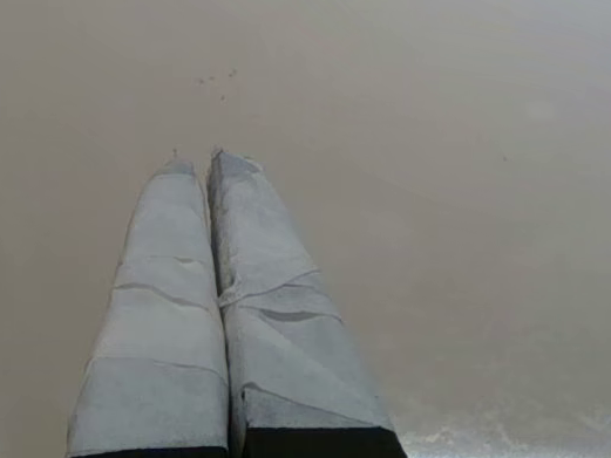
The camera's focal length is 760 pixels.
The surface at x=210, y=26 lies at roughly 33 cm from the camera.
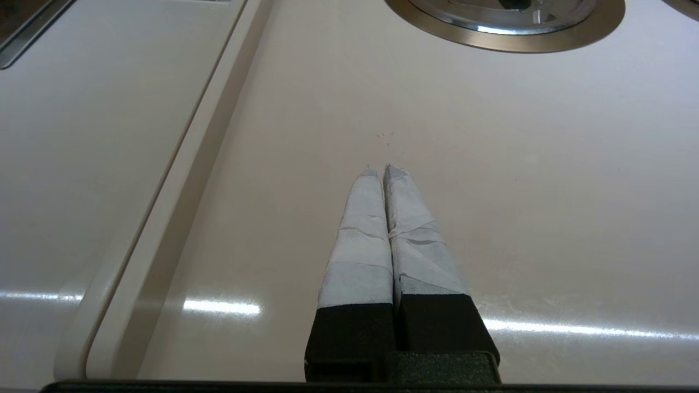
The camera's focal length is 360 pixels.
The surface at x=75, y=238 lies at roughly 25 cm from the camera.
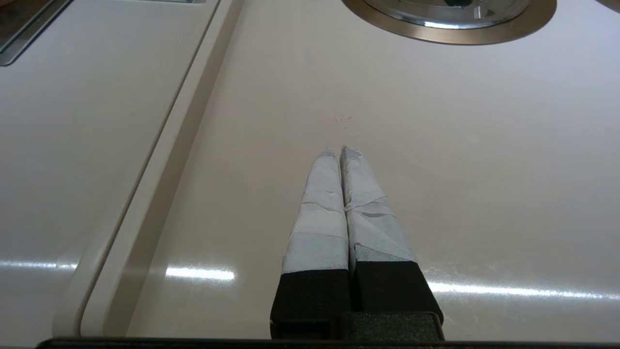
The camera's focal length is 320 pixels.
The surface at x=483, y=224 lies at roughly 25 cm from the camera.
